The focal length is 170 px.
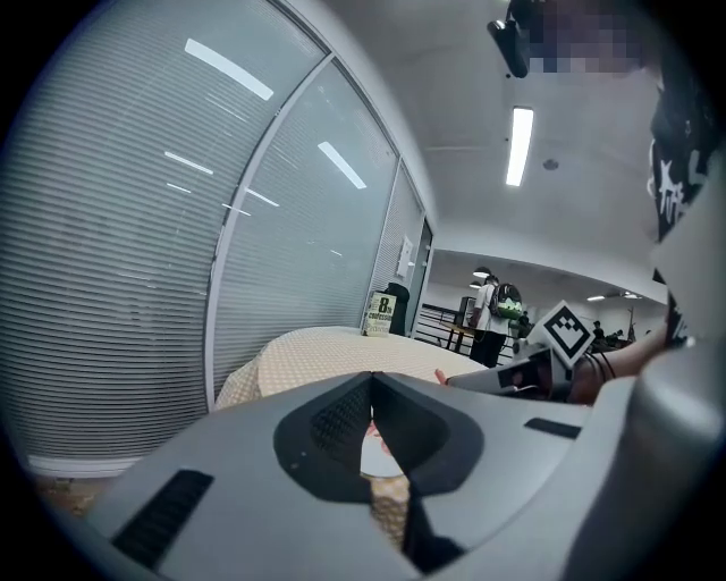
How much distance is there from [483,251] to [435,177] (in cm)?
157.4

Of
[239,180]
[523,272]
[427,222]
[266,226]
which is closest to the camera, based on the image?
[239,180]

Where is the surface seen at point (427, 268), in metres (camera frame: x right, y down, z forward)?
(1.204, -0.415, 3.212)

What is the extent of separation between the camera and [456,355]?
2.877 feet

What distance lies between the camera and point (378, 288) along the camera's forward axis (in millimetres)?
1595

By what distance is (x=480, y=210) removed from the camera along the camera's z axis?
2.797m

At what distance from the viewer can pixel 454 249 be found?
299.6 centimetres

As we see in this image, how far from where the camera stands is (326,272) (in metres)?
1.008

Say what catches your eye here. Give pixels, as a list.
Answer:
- backpack [508,302]

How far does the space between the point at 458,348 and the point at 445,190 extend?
300.2 centimetres

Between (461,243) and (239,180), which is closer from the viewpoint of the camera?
(239,180)

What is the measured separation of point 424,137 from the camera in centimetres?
190.3

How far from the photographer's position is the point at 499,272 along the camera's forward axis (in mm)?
4183

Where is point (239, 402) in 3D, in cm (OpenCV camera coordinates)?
(-42.0, 37.8, 43.6)

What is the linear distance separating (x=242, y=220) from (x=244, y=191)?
0.116 meters

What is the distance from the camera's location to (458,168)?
234.7 cm

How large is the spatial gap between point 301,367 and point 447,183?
3688 mm

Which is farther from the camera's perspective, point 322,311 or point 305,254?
point 322,311
